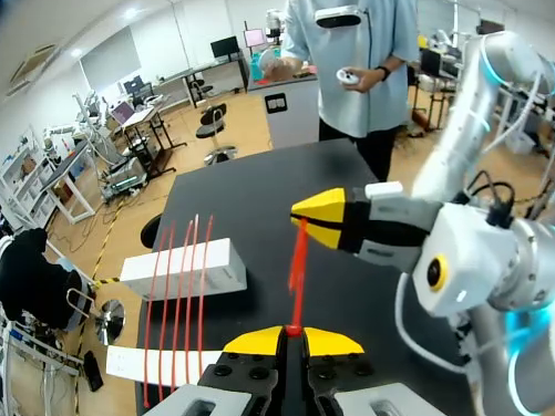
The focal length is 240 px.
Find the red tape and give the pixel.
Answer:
(298,270)

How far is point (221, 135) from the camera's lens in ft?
9.948

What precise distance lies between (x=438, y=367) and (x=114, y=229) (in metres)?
2.723

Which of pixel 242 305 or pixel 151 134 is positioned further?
pixel 151 134

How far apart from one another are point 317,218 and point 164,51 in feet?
18.824

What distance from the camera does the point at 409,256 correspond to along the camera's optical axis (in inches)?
7.54

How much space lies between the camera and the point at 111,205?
95.76 inches

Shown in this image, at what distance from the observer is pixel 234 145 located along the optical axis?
2.746m

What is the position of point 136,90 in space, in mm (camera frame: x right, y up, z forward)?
(-3290, 2783, 4224)

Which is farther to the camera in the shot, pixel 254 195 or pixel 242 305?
pixel 254 195

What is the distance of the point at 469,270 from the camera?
0.111 m

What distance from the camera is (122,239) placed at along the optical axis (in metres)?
1.939

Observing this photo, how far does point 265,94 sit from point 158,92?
4025mm

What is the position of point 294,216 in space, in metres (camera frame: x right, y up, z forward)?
(0.015, -0.008, 0.214)

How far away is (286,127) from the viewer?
183.1 cm

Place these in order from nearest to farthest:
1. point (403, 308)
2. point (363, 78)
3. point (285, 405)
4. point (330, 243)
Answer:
point (330, 243)
point (285, 405)
point (403, 308)
point (363, 78)

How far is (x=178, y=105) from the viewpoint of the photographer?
14.896 feet

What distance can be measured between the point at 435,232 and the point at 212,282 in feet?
1.356
